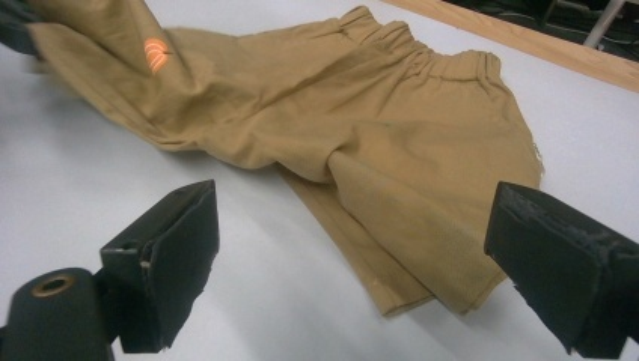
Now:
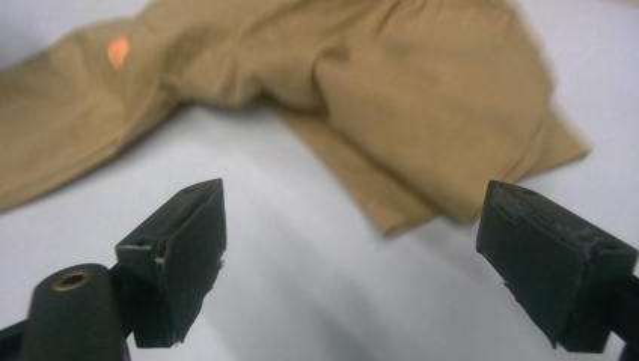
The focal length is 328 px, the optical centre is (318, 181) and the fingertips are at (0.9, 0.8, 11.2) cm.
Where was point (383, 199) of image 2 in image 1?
[385, 279]
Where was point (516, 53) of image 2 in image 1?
[510, 138]
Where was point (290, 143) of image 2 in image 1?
[299, 212]
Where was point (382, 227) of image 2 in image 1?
[382, 307]
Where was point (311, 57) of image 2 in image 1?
[326, 153]
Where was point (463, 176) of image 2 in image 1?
[460, 272]
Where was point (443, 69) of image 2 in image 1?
[443, 162]
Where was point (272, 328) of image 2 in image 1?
out of view
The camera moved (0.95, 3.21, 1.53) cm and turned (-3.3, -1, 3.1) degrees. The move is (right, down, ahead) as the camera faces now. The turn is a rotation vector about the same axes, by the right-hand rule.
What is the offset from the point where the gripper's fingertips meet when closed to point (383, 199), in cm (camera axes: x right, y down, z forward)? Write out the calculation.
In image 1: (385, 279)
Lens distortion: small
Corrected for the turn = (385, 279) rotated by (3.3, 1, -3.1) degrees = (395, 255)
Parallax in y = 255 - 199 = 56 px
Pixels from centre = 255 - 181 = 74 px
Depth = (focal length · move down - pixels from centre · move ahead) / parallax = (328 · 3.21 - 74 · 1.53) / 56 = (1052.88 - 113.22) / 56 = 939.66 / 56 = 16.8 cm
Right of the camera = (x - centre x) · depth / focal length = (383 - 318) · 16.8 / 328 = 3.3 cm
Down from the camera = (y - centre y) · depth / focal length = (199 - 181) · 16.8 / 328 = 0.9 cm
From the fingertips = (right, down, depth) - fingertips = (3.3, 0.9, 16.8) - (0.9, 0.8, 11.2) = (2.4, 0.1, 5.6) cm
Between the fingers? no
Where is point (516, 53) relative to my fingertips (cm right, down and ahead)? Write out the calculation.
In image 1: (510, 138)
Lens distortion: small
Corrected for the turn = (510, 138) rotated by (3.3, 1, -3.1) degrees = (517, 107)
Parallax in y = 107 - 53 = 54 px
Pixels from centre = 107 - 181 = -74 px
Depth = (focal length · move down - pixels from centre · move ahead) / parallax = (328 · 3.21 - (-74) · 1.53) / 54 = (1052.88 - (-113.22)) / 54 = 1166.1 / 54 = 21.6 cm
Right of the camera ≈ 13.2 cm
Down from the camera ≈ -8.5 cm
From the fingertips = (right, down, depth) - fingertips = (13.2, -8.5, 21.6) - (0.9, 0.8, 11.2) = (12.3, -9.3, 10.4) cm
Between the fingers? no
